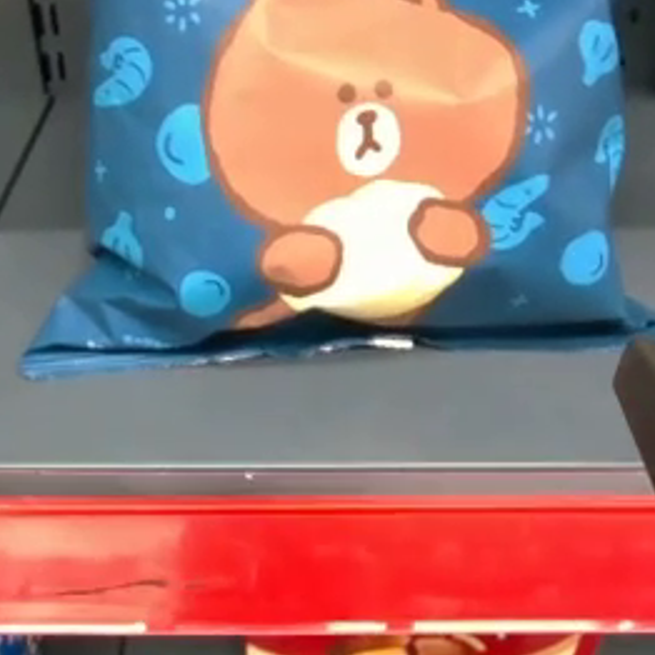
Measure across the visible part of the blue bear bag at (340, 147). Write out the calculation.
True size: about 15.7 cm
Opposite edges: (91, 155), (624, 138)
Size in the image = sqrt((624 - 91)^2 + (155 - 138)^2) = 533 px
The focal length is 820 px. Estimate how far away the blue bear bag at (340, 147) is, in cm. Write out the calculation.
Depth = focal length * true size / size in the image = 820 * 15.7 / 533 = 24.2 cm
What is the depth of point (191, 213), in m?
0.227
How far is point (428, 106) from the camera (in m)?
0.219
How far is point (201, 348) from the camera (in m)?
0.261
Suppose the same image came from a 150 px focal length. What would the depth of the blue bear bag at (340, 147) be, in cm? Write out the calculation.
Depth = focal length * true size / size in the image = 150 * 15.7 / 533 = 4.4 cm
